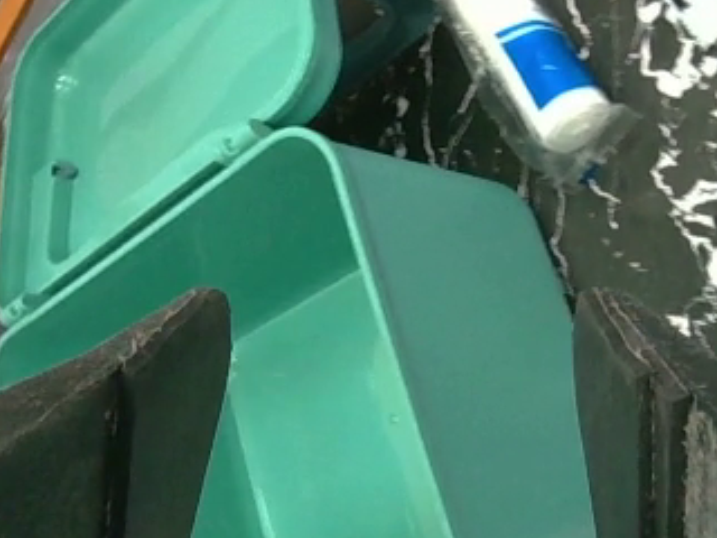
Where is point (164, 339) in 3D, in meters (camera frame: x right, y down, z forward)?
(-0.025, 0.009, 0.118)

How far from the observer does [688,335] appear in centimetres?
31.3

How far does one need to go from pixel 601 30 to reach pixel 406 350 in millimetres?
169

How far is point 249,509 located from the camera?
45.3 cm

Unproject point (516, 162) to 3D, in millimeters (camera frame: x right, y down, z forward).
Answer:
(66, -45, 364)

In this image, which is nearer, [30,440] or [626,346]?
[30,440]

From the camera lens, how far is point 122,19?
0.44m

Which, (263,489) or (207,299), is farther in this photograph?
(263,489)

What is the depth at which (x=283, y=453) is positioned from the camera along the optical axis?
0.45 meters

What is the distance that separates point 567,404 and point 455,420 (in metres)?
0.07

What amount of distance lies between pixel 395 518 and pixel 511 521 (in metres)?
0.15

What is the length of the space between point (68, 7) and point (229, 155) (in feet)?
0.68

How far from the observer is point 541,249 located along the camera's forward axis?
34.5 cm

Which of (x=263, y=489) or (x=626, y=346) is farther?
(x=263, y=489)

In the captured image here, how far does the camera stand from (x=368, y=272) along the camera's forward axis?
0.25 meters

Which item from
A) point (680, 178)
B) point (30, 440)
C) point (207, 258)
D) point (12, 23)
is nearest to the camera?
point (30, 440)

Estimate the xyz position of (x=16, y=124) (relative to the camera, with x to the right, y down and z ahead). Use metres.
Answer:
(-0.169, -0.072, 0.451)

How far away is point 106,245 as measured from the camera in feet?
1.15

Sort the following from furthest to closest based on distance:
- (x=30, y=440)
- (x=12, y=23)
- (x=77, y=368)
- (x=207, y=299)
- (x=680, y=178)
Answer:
(x=12, y=23)
(x=680, y=178)
(x=207, y=299)
(x=77, y=368)
(x=30, y=440)

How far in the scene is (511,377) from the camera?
0.29 m

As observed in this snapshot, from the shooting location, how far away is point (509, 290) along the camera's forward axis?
1.021 feet

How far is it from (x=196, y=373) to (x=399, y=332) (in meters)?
0.13

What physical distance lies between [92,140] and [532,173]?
0.22 m
